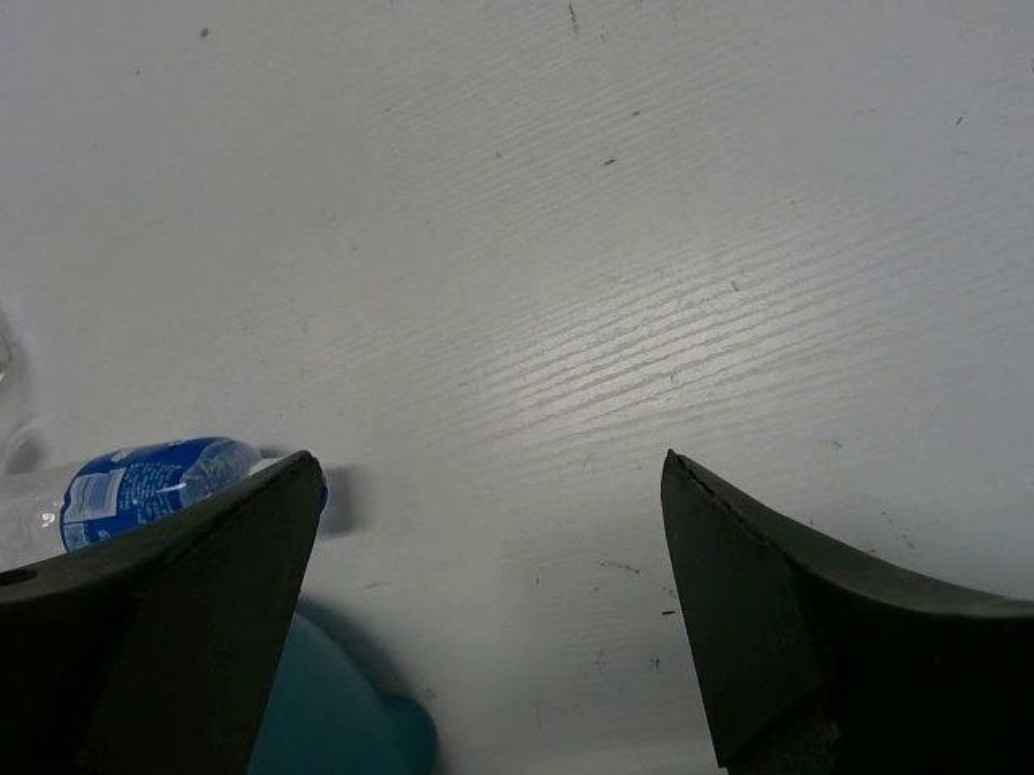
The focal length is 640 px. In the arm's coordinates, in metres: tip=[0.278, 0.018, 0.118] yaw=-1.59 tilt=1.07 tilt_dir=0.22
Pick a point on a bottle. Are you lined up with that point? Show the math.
Bottle: at (62, 509)
Going straight down, the gripper lands at: (611, 474)
Offset right in the image ≈ -0.236 m
Offset up in the image ≈ -0.017 m
Image right, in the arm's axes = (cos(yaw), sin(yaw)) = (cos(-1.59), sin(-1.59)) = (-0.019, -1.000)
Image up, in the arm's axes = (-sin(yaw), cos(yaw)) = (1.000, -0.019)
Move = offset right × image right + offset up × image up = -0.236 × (-0.019, -1.000) + (-0.017) × (1.000, -0.019) = (-0.013, 0.236) m
New position = tip + move = (0.278, 0.018) + (-0.013, 0.236) = (0.265, 0.254) m
Distance to move = √((-0.013)² + 0.236²) = 0.236 m
Lined up (within 0.02 m)? 0.236 ≥ 0.02, so no
